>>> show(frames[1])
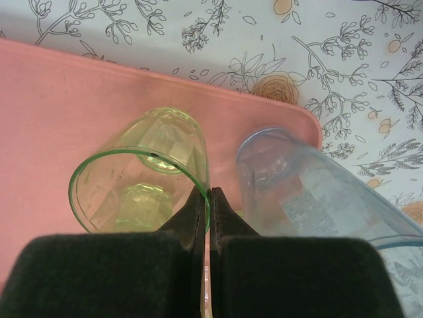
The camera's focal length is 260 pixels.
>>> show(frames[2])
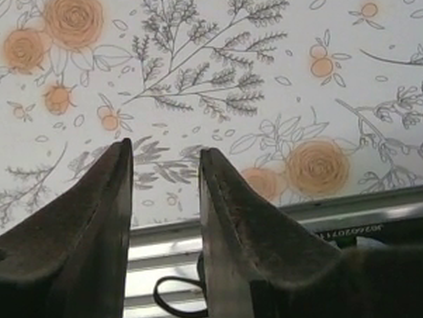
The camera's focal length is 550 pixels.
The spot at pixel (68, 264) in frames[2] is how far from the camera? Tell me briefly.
Roughly 7.2 cm from the viewpoint.
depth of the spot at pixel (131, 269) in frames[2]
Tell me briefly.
Its depth is about 40.5 cm.
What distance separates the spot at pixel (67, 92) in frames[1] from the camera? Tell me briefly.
Roughly 19.0 cm.
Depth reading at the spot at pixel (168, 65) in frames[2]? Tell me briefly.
About 34.3 cm.
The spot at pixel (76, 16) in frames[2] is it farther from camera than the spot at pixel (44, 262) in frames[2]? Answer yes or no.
Yes
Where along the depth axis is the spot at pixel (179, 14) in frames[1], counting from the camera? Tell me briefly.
Its depth is about 17.4 cm.
